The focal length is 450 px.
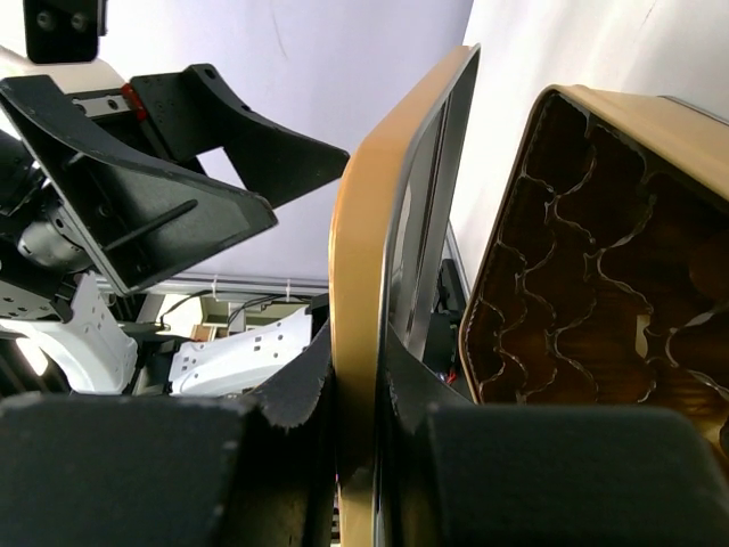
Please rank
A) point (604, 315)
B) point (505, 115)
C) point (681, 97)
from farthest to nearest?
1. point (505, 115)
2. point (681, 97)
3. point (604, 315)

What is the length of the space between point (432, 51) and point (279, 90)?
0.670 feet

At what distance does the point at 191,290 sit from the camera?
0.80 meters

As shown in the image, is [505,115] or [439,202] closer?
[439,202]

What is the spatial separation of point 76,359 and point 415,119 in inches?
16.97

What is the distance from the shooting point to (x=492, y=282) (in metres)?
0.28

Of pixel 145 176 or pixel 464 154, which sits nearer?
pixel 145 176

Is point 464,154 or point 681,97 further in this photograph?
point 464,154

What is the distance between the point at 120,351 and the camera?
1.482 feet

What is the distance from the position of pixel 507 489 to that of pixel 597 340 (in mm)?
175

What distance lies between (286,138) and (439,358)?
268 millimetres

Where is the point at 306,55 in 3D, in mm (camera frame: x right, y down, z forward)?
(-75, -274, 560)

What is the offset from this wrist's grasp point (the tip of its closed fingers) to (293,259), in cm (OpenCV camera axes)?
(-12.7, -4.2, 64.9)

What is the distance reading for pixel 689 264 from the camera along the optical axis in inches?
5.98

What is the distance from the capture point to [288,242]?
2.528 ft

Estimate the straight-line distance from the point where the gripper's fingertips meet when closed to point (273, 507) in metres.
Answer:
0.10

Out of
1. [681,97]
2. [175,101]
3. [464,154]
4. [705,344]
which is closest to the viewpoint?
[705,344]

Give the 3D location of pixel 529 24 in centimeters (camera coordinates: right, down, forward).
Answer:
(13.1, -20.0, 35.6)

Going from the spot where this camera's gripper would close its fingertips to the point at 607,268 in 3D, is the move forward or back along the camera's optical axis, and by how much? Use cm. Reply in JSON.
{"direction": "forward", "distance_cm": 1.9}

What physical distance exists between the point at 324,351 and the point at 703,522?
87mm

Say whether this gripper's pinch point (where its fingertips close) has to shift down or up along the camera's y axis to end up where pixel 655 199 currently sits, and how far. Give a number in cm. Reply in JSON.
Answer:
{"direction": "up", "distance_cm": 4.3}

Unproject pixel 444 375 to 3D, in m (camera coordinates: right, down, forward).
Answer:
(0.078, 0.102, 0.445)

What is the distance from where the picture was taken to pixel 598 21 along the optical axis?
26.5 centimetres

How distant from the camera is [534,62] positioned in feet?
1.13

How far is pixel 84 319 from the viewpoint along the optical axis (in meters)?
0.38

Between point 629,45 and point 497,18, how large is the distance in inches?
8.78

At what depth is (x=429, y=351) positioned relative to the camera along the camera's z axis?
44.4 cm
